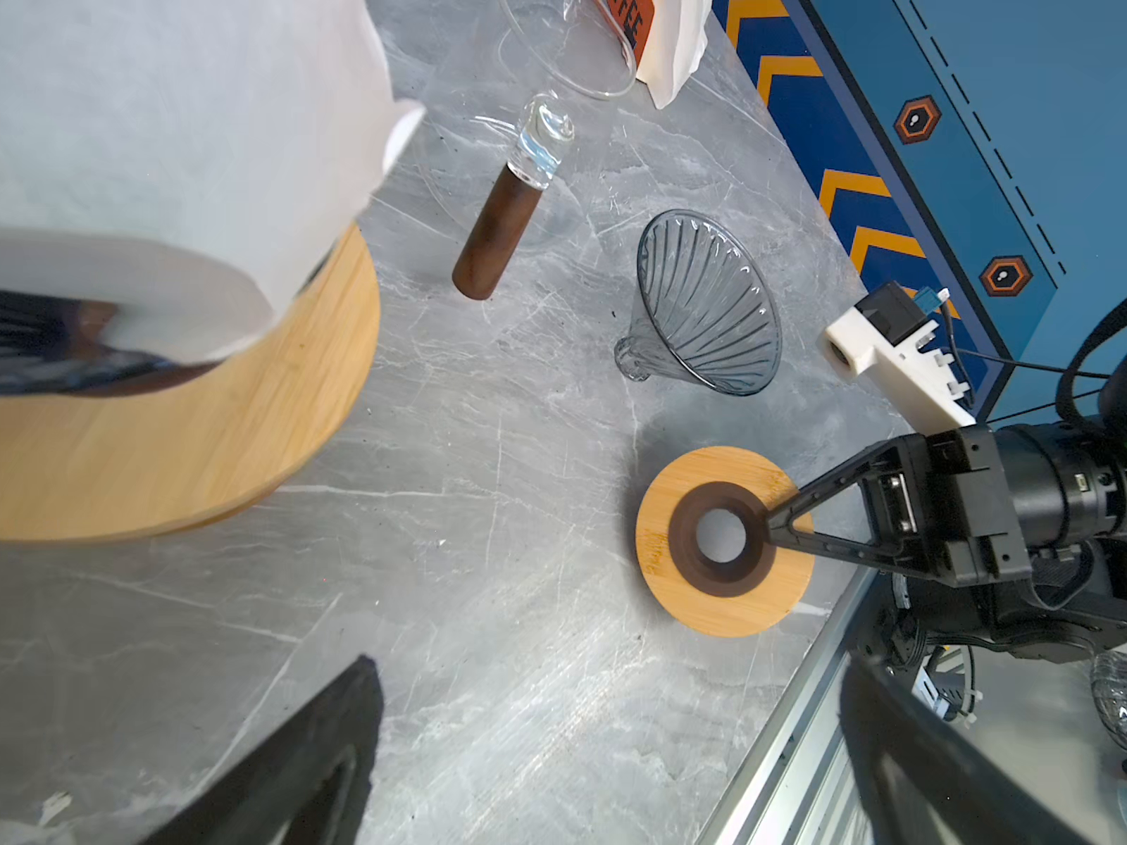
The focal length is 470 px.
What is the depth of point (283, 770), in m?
0.065
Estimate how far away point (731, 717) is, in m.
0.293
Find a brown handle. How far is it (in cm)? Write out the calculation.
Location: (498, 230)
Edge pixels: (465, 295), (522, 181)
Apparent size = √((522 − 465)² + (295 − 181)²) = 127 px
Actual size ≈ 6.0 cm
Depth = focal length × actual size / apparent size = 470 × 6.0 / 127 = 22.2 cm
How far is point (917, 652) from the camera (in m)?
0.386
